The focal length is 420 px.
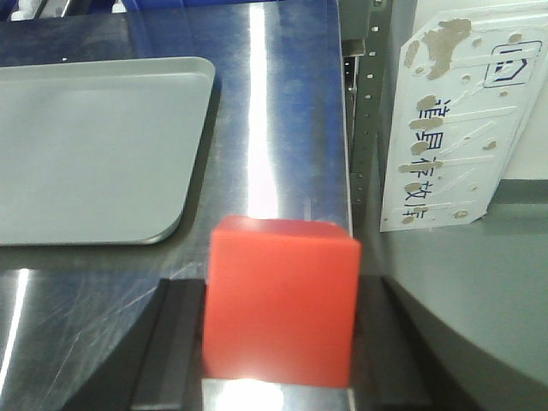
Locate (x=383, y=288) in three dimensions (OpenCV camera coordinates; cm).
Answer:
(2.8, 2.5, 10.7)

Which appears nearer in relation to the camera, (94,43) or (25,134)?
(25,134)

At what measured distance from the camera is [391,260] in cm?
115.5

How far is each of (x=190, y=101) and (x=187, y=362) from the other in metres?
0.386

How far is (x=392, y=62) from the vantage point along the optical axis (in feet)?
2.848

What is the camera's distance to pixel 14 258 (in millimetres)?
346

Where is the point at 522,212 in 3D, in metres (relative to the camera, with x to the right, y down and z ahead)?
(0.698, 0.064, 1.194)

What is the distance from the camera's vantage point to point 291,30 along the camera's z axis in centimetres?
51.4

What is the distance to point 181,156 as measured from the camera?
392mm

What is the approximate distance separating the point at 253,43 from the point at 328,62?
0.327ft

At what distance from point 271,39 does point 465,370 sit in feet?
1.584

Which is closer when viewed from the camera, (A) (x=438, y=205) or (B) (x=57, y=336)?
(B) (x=57, y=336)

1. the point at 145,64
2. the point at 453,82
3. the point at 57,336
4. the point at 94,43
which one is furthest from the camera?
the point at 453,82

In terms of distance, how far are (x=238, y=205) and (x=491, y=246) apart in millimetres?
1009

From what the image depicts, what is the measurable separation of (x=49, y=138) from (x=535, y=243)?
3.841 feet

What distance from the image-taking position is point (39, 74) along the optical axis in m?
0.480

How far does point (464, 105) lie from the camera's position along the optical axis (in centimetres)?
89.5

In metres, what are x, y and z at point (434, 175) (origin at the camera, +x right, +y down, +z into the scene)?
(0.398, -0.034, 1.045)

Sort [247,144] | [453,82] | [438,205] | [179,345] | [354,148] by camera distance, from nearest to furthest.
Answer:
[179,345] → [247,144] → [453,82] → [354,148] → [438,205]

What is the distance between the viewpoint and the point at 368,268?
1147mm

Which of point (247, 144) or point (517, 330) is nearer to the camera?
point (247, 144)

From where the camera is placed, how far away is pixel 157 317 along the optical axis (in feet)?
0.310

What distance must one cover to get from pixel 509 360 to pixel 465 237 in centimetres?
32.6
